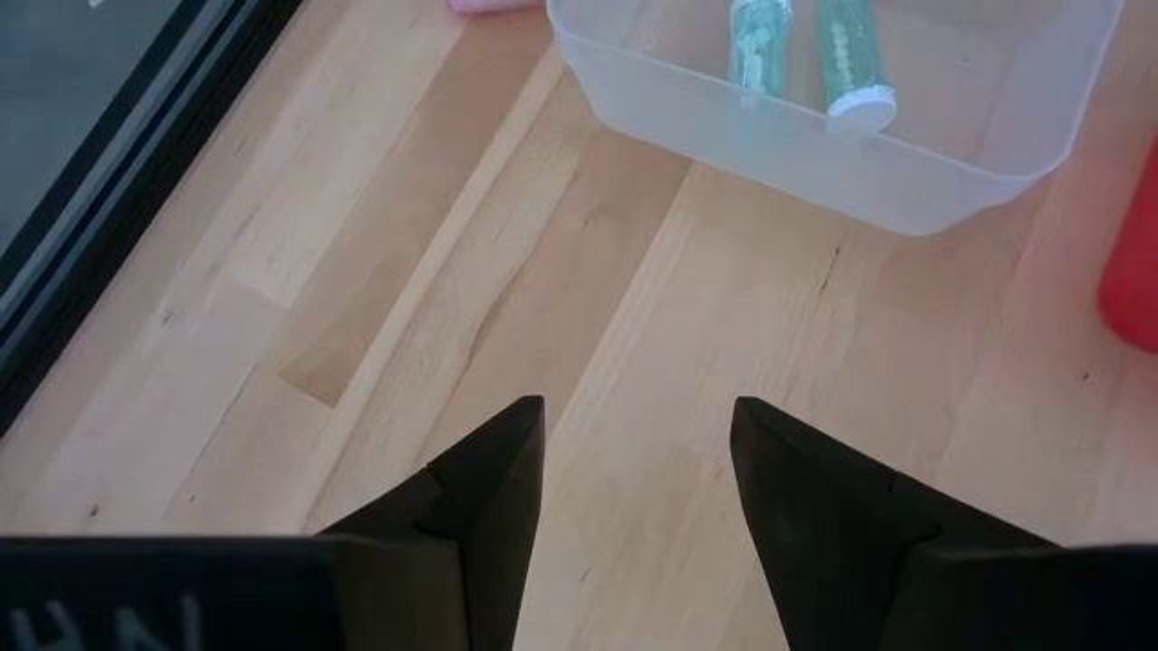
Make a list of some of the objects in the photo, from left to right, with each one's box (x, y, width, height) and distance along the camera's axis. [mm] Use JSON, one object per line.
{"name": "clear plastic container", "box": [548, 0, 576, 235], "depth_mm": 258}
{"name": "green glitter tube", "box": [729, 0, 64, 98], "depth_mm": 256}
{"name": "green glitter tube", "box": [816, 0, 81, 132], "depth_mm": 235}

